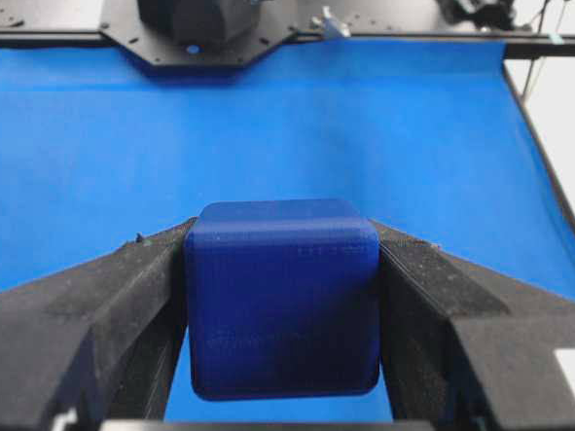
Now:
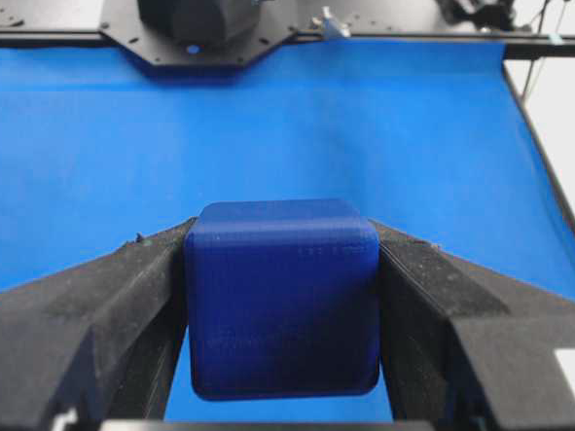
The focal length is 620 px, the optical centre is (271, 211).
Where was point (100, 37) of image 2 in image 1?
[100, 37]
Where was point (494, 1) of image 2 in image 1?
[494, 1]
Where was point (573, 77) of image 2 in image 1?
[573, 76]
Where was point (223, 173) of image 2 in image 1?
[222, 173]
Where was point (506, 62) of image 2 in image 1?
[506, 62]
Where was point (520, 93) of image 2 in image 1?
[520, 93]
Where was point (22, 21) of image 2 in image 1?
[23, 22]
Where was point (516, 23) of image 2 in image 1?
[516, 23]
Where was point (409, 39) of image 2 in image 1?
[408, 39]
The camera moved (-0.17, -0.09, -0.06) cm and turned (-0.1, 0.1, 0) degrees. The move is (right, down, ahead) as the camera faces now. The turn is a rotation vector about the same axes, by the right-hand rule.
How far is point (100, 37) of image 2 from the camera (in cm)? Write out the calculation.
Match in image 1: (100, 37)
Lens distortion: small
With the camera's turn undone = (100, 37) rotated by (0.1, -0.1, 0) degrees = (99, 36)
Shift in x = 99 − 100 = -1 px, too small to triangulate
Depth ≈ 60.4 cm
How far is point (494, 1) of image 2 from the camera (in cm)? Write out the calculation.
Match in image 1: (494, 1)
Lens distortion: small
With the camera's turn undone = (494, 1) rotated by (0.1, -0.1, 0) degrees = (493, 0)
Shift in x = 493 − 494 = -1 px, too small to triangulate
Depth ≈ 68.5 cm
